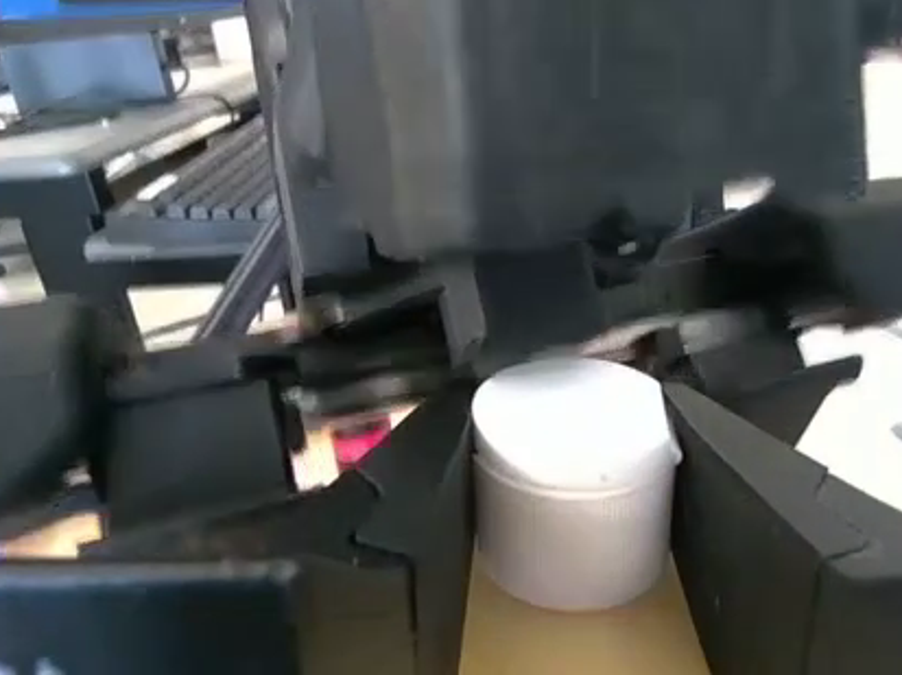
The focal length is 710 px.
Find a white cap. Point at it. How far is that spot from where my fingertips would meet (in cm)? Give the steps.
Where the fingertips would meet: at (567, 412), depth: about 11.0 cm
White cap: at (573, 444), depth: about 8.5 cm
Forward = object depth - fingertip depth = 8.5 - 11.0 = -2.5 cm
Right of the fingertips: about -0.2 cm
Down from the fingertips: about 0.0 cm
Distance = sqrt(forward^2 + right^2 + down^2) = sqrt((-2.5)^2 + (-0.2)^2 + 0.0^2) = 2.5 cm
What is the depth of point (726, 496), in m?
0.078
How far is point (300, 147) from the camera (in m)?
0.112
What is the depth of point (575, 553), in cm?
8.5
